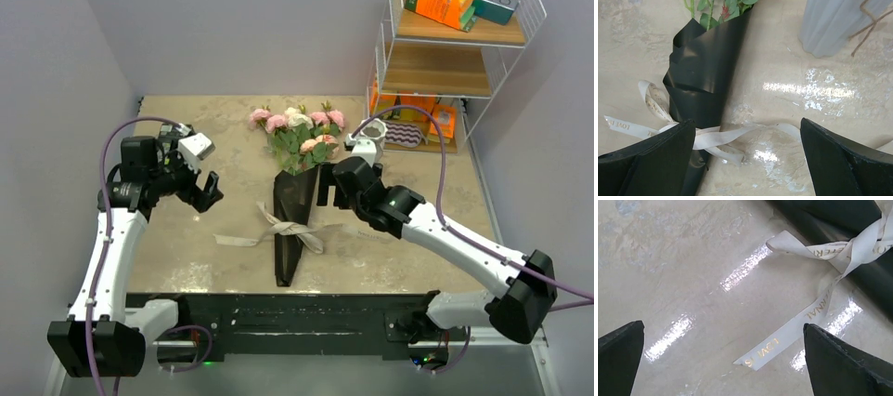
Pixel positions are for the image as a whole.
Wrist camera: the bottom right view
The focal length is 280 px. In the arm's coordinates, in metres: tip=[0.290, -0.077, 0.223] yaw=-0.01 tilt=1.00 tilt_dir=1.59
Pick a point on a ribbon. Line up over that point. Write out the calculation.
Ribbon: pixel (846, 249)
Going straight down, the gripper lands at: (736, 327)
Offset right in the picture ≈ 0.127 m
Offset up in the picture ≈ 0.088 m
Picture right, in the arm's axes = (cos(yaw), sin(yaw)) = (cos(-0.01), sin(-0.01)) = (1.000, -0.010)
Picture up, in the arm's axes = (-sin(yaw), cos(yaw)) = (0.010, 1.000)
Move = offset right × picture right + offset up × picture up = 0.127 × (1.000, -0.010) + 0.088 × (0.010, 1.000) = (0.128, 0.087) m
Target = tip + move = (0.290, -0.077) + (0.128, 0.087) = (0.418, 0.010) m
Distance to move = √(0.128² + 0.087²) = 0.155 m
Lined up already (within 0.02 m)? 0.155 ≥ 0.02, so no
